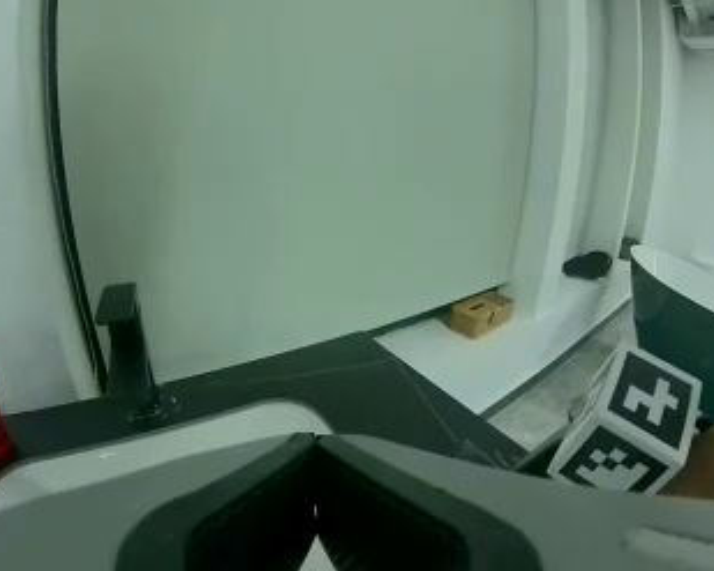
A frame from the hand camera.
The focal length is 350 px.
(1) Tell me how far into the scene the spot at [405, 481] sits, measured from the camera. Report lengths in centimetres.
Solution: 7.9
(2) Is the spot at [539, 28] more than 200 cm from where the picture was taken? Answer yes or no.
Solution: No.
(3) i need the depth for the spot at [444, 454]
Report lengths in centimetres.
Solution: 39.4
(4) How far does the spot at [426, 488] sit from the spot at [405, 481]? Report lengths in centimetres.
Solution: 0.6
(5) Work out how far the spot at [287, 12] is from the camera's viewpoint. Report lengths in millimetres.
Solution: 600
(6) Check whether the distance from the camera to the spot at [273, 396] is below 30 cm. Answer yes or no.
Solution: No.
